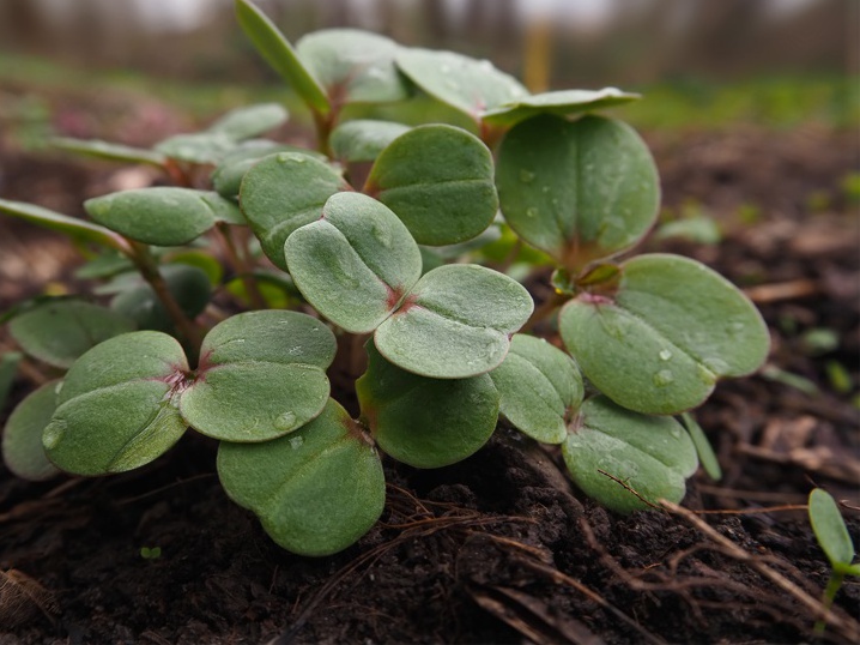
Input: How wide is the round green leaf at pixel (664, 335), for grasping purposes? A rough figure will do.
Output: About 2 centimeters, judging by the image.
